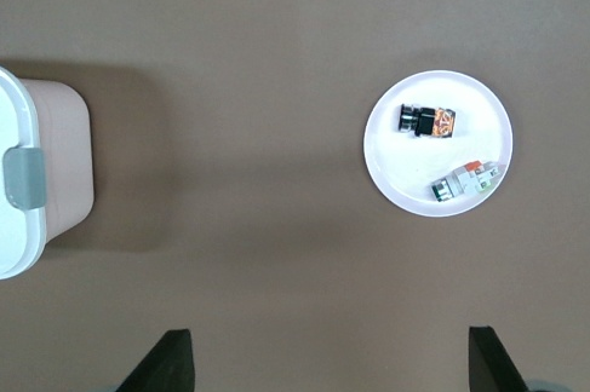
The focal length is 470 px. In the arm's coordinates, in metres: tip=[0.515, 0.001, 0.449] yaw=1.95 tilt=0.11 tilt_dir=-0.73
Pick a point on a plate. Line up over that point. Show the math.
Plate: pixel (405, 161)
Where the gripper would land: (381, 158)
Offset right in the image: about 0.030 m
Offset up in the image: about -0.004 m
Image right, in the arm's axes = (cos(yaw), sin(yaw)) = (cos(1.95), sin(1.95)) = (-0.370, 0.929)
Image up, in the arm's axes = (-sin(yaw), cos(yaw)) = (-0.929, -0.370)
Move = offset right * image right + offset up * image up = 0.030 * (-0.370, 0.929) + (-0.004) * (-0.929, -0.370) = (-0.007, 0.029) m
New position = tip + move = (0.515, 0.001) + (-0.007, 0.029) = (0.508, 0.030) m
Distance to move = sqrt((-0.007)^2 + 0.029^2) = 0.030 m
Lined up before the move (within 0.02 m)? 0.030 >= 0.02, so no
